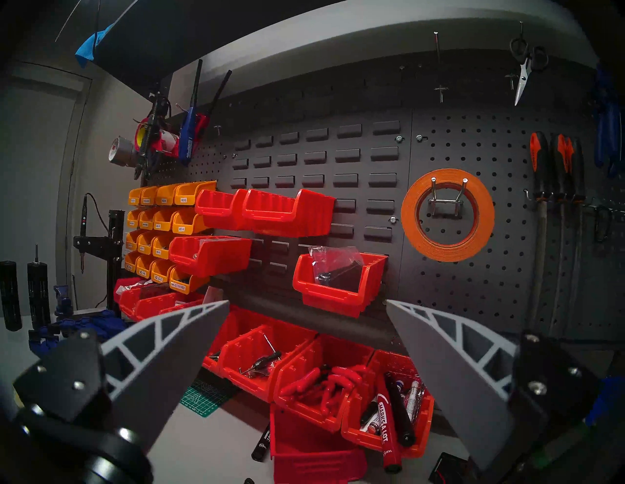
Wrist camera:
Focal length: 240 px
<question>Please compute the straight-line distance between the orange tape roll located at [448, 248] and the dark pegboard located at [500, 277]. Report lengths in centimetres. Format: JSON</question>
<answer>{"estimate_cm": 15.2}</answer>
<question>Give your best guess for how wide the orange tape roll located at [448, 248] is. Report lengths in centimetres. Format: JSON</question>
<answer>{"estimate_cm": 11.3}</answer>
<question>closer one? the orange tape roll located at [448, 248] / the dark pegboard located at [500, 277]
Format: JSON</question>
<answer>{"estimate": "orange tape roll"}</answer>
